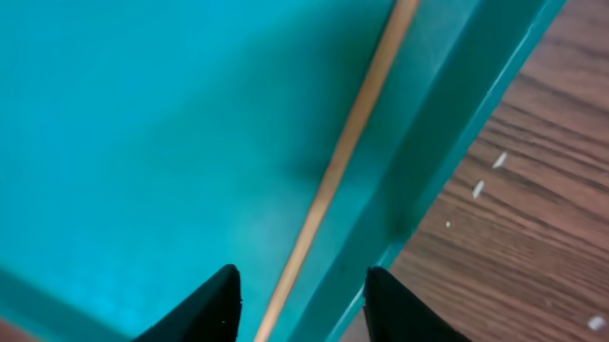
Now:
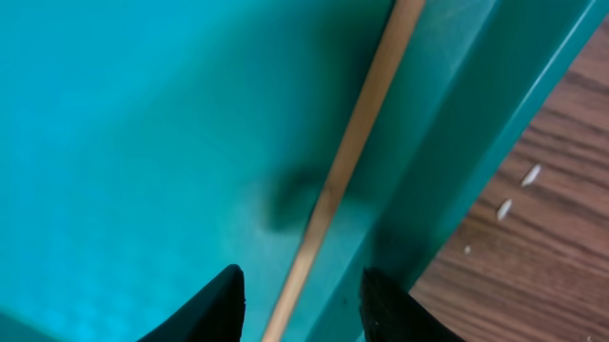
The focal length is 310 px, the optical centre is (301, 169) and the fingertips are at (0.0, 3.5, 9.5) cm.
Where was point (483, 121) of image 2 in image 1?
[459, 112]
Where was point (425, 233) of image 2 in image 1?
[412, 205]
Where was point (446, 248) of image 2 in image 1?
[429, 222]
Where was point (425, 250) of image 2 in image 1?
[410, 222]
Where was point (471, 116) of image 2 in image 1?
[450, 109]
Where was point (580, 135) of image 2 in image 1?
[537, 127]
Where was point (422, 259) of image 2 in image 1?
[407, 230]
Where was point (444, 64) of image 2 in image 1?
[430, 66]
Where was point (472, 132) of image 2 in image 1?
[450, 122]
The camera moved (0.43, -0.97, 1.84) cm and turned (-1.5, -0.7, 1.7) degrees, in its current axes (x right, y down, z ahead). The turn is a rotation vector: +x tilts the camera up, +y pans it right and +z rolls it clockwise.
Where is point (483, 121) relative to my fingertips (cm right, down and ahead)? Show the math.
Same point in image 1: (459, 112)
Lens distortion: small
With the camera's turn undone = (459, 112) rotated by (1.5, 0.7, -1.7) degrees = (463, 98)
Disparity in y = 98 − 121 = -23 px
Pixels from centre = 98 − 169 = -71 px
Depth = (focal length × move down − pixels from centre × move ahead) ÷ disparity = (310 × (-0.97) − (-71) × 1.84) ÷ (-23) = (-300.7 − (-130.64)) ÷ (-23) = -170.06 ÷ (-23) = 7.4 cm
Right of the camera = (x − centre x) × depth ÷ focal length = (483 − 301) × 7.4 ÷ 310 = 4.3 cm
Down from the camera = (y − centre y) × depth ÷ focal length = (121 − 169) × 7.4 ÷ 310 = -1.1 cm
Offset = (right, down, depth) − fingertips = (4.3, -1.1, 7.4) − (0.0, 3.5, 9.5) = (4.3, -4.6, -2.1) cm
Would the fingertips close on that exact spot? no
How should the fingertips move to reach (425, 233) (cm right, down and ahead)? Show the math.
Same point in image 1: (412, 205)
Lens distortion: small
With the camera's turn undone = (412, 205) rotated by (1.5, 0.7, -1.7) degrees = (417, 194)
Disparity in y = 194 − 233 = -39 px
Pixels from centre = 194 − 169 = 25 px
Depth = (focal length × move down − pixels from centre × move ahead) ÷ disparity = (310 × (-0.97) − 25 × 1.84) ÷ (-39) = (-300.7 − 46) ÷ (-39) = -346.7 ÷ (-39) = 8.9 cm
Right of the camera = (x − centre x) × depth ÷ focal length = (425 − 301) × 8.9 ÷ 310 = 3.6 cm
Down from the camera = (y − centre y) × depth ÷ focal length = (233 − 169) × 8.9 ÷ 310 = 1.8 cm
Offset = (right, down, depth) − fingertips = (3.6, 1.8, 8.9) − (0.0, 3.5, 9.5) = (3.6, -1.7, -0.6) cm
Would the fingertips close on that exact spot? maybe
